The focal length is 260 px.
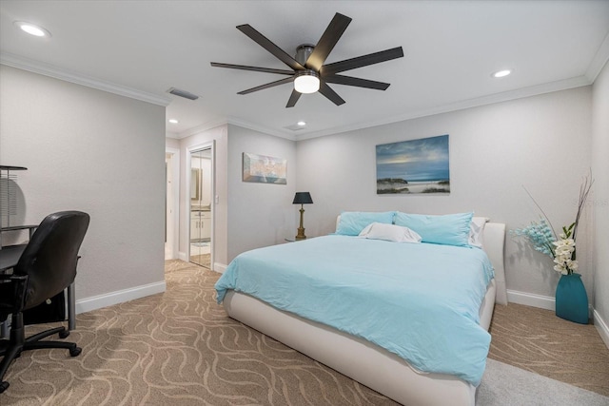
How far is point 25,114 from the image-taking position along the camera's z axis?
2.51 metres

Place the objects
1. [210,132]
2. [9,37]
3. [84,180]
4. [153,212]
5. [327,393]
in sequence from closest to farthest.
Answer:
1. [327,393]
2. [9,37]
3. [84,180]
4. [153,212]
5. [210,132]

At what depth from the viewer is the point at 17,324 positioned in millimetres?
1897

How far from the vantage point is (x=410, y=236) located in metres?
3.34

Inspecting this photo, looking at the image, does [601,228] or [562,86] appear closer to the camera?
[601,228]

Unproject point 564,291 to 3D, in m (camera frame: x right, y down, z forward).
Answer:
(2.62, 0.89, 2.65)

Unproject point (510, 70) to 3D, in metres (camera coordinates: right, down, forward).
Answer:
(2.06, -1.32, 2.63)

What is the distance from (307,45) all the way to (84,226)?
7.50 ft

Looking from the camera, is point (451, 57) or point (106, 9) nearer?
point (106, 9)

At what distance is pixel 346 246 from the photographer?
2.98 meters

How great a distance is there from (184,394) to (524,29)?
3.51 meters

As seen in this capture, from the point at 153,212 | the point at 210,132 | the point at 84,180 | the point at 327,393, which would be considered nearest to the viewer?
the point at 327,393

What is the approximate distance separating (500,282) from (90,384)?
391 cm

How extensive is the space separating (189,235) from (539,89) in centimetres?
550

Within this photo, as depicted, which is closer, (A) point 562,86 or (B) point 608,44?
(B) point 608,44

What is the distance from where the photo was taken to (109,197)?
9.89ft

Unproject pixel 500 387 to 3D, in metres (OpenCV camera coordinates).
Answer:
(1.27, 1.20, 1.71)

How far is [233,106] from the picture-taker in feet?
12.2

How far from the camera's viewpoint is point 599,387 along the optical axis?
1.71 m

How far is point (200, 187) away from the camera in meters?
4.85

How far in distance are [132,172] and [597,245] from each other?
16.4 ft

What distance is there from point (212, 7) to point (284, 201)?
361 cm

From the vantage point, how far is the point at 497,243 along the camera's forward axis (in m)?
3.08
